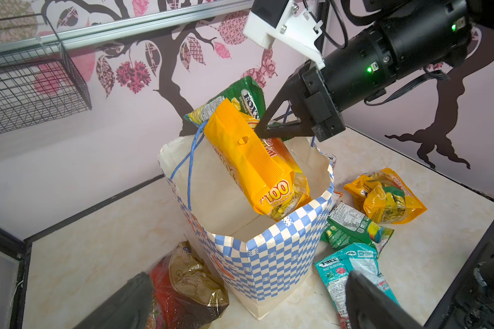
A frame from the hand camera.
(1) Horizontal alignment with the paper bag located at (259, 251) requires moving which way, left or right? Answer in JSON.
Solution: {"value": "right"}
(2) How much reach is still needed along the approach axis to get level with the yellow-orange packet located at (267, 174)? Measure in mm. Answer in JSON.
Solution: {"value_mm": 132}
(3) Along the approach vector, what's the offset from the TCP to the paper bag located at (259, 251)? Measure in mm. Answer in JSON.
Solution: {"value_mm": 113}
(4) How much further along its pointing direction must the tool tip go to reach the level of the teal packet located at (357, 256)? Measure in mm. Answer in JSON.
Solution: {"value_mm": 253}
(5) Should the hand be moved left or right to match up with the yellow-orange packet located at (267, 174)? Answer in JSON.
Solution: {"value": "right"}
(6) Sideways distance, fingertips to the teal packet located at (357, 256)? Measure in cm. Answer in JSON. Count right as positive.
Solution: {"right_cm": 24.8}
